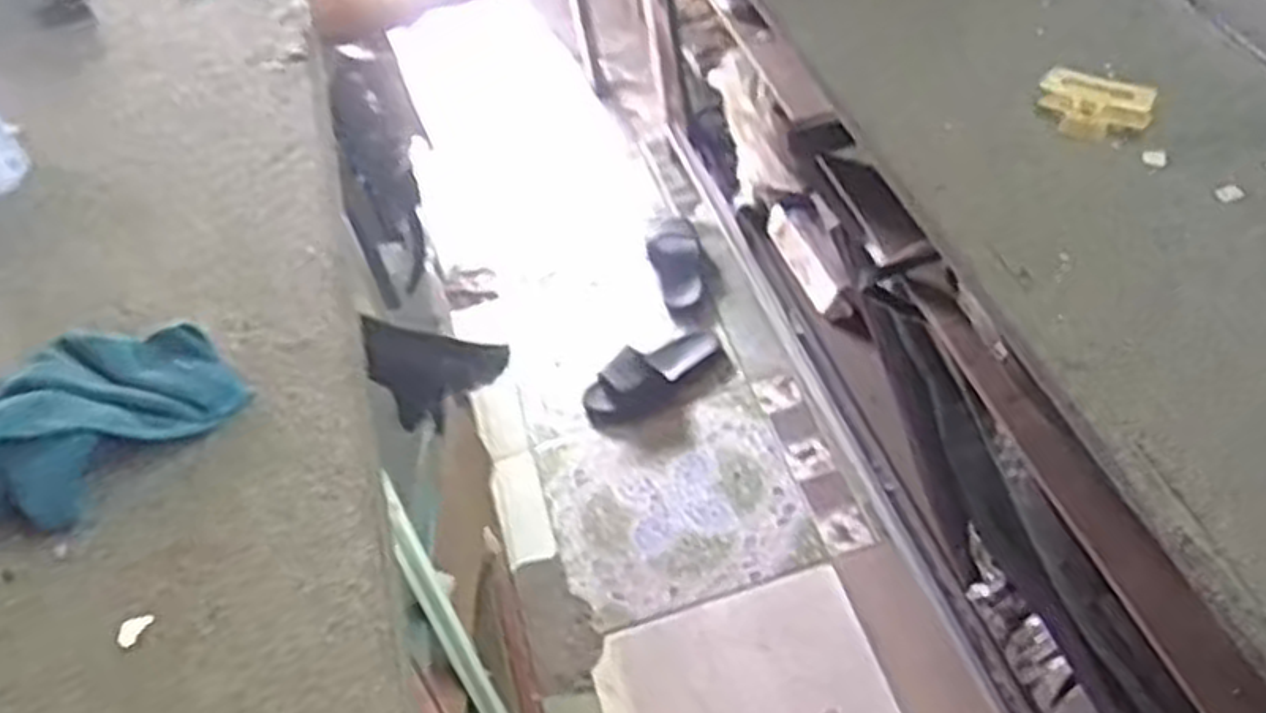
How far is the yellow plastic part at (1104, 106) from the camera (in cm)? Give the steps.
Opposite edges: (1039, 91), (1154, 117)
True span ≈ 9.5 cm
Span in pixels = sqrt((1154 - 1039)^2 + (117 - 91)^2) = 118 px
Focal length ≈ 1090 px
Depth = focal length * true span / span in pixels = 1090 * 9.5 / 118 = 87.8 cm
